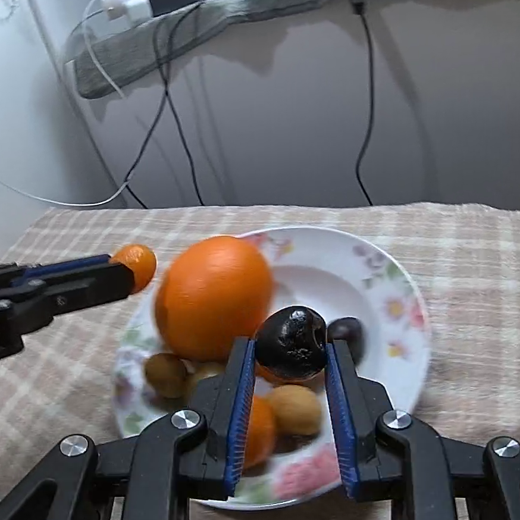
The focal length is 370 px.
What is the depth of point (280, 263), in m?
0.247
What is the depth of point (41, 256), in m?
0.391
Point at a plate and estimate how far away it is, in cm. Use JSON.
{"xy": [330, 272], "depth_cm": 23.1}
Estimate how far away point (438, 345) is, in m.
0.194
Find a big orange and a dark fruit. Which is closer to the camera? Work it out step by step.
Big orange: pixel (215, 293), depth ≈ 18.2 cm
Dark fruit: pixel (290, 339), depth ≈ 11.7 cm
Compare the depths: 11.7 < 18.2
Closer to the camera: dark fruit
